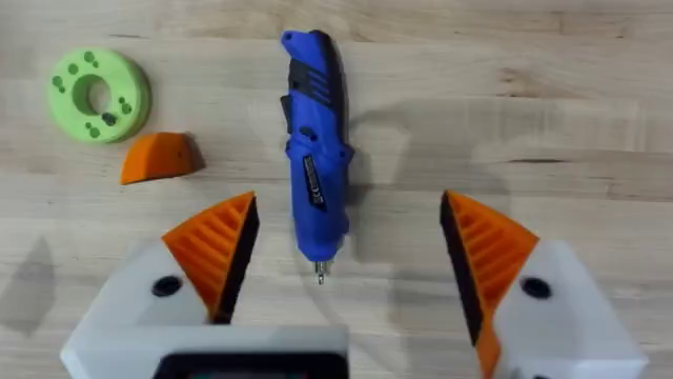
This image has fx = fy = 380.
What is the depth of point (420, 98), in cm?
36.0
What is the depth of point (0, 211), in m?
0.39
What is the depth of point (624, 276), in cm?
36.6
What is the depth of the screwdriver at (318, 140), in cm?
33.2
